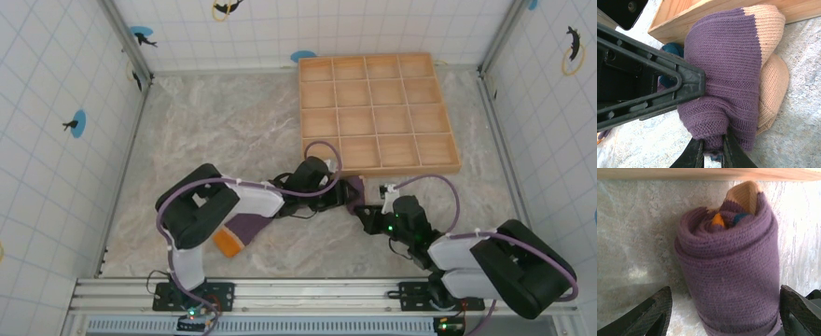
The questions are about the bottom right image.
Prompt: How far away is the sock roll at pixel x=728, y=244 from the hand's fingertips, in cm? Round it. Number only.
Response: 4

